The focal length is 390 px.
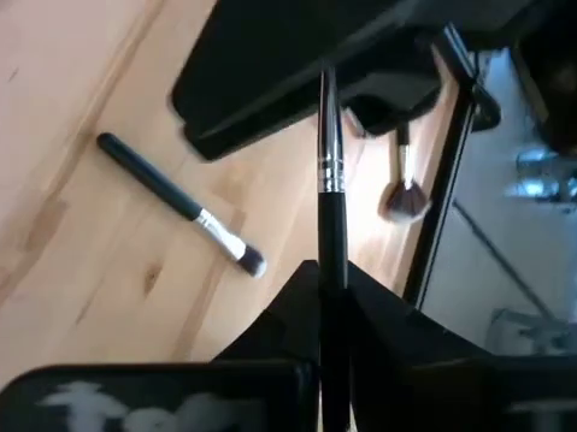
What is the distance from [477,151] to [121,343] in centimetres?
264.3

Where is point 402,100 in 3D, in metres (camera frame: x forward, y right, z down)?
(0.131, 0.039, -0.039)

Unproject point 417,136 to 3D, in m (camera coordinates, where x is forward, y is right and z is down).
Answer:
(0.445, 0.148, -0.091)

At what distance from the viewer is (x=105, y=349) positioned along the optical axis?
0.756 feet

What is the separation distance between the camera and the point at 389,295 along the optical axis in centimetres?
8.2

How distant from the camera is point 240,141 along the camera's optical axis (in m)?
0.107

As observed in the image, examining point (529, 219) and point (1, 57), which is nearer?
point (1, 57)

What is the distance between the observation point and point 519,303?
121.16 inches

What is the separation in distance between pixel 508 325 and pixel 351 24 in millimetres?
3416

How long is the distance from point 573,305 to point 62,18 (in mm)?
5151

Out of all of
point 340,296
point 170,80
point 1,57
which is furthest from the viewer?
point 170,80

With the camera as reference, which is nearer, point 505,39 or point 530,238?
point 505,39

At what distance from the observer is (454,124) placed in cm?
49.2

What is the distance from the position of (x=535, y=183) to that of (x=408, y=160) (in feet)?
11.195

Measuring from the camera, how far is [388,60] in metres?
0.118

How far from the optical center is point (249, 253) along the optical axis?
0.942 feet

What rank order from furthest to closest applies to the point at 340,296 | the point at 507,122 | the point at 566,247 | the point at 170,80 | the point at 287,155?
1. the point at 566,247
2. the point at 507,122
3. the point at 287,155
4. the point at 170,80
5. the point at 340,296

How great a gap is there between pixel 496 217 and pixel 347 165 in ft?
8.997

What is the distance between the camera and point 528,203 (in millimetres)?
3131

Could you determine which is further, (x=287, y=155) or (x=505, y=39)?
(x=287, y=155)

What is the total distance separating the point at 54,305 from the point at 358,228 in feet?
0.846

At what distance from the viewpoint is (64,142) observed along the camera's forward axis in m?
0.213

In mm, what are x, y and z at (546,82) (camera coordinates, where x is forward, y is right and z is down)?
(120, 81, -42)
